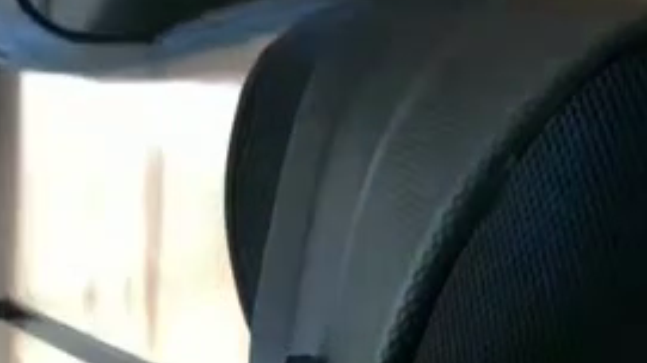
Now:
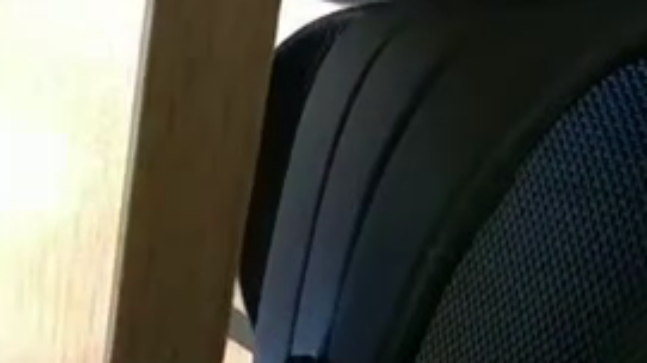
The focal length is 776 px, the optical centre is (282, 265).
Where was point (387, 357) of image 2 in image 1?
on the gripper
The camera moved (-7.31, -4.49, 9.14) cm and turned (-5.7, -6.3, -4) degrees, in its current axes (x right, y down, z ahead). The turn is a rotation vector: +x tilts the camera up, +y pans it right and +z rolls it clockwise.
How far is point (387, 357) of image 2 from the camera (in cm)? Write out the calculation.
In image 1: it moves with the camera, so can't triangulate
Depth ≈ 8.6 cm
